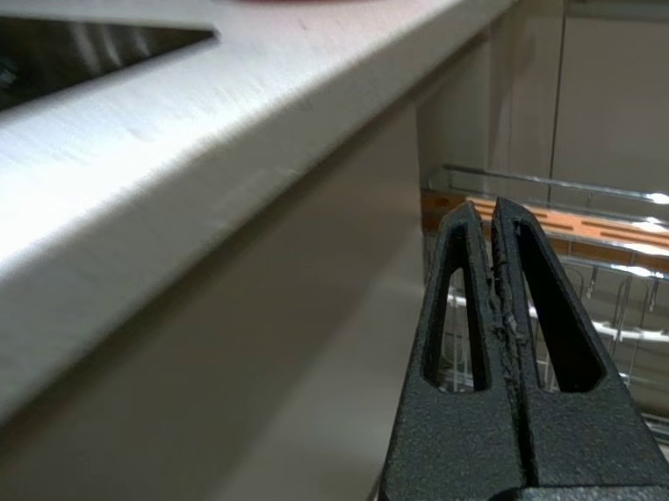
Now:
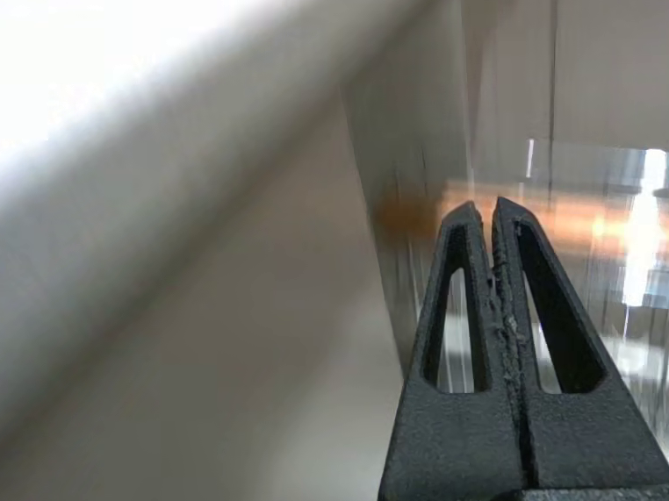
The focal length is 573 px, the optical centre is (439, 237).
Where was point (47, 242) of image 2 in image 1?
[319, 126]
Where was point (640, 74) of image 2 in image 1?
[622, 122]
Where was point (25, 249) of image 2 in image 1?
[314, 126]
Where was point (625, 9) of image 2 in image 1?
[612, 72]
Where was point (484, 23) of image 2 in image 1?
[506, 74]
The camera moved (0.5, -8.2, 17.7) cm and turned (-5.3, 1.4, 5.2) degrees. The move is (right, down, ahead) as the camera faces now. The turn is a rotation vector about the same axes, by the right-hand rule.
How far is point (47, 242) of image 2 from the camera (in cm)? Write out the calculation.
Same point in image 1: (319, 126)
Lens distortion: small
Corrected for the turn = (319, 126) rotated by (5.3, -1.4, -5.2) degrees = (289, 82)
Shift in x = 289 − 47 = 242 px
Pixels from centre = 289 − 439 = -150 px
Depth = (focal length × move right − pixels from centre × move ahead) / shift = (573 × 0.5 − (-150) × 17.7) / 242 = (286.5 − (-2655)) / 242 = 2941.5 / 242 = 12.2 cm
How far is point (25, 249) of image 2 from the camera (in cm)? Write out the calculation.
Same point in image 1: (314, 126)
Lens distortion: small
Corrected for the turn = (314, 126) rotated by (5.3, -1.4, -5.2) degrees = (284, 82)
Shift in x = 284 − 25 = 259 px
Pixels from centre = 284 − 439 = -155 px
Depth = (focal length × move right − pixels from centre × move ahead) / shift = (573 × 0.5 − (-155) × 17.7) / 259 = (286.5 − (-2743.5)) / 259 = 3030 / 259 = 11.7 cm
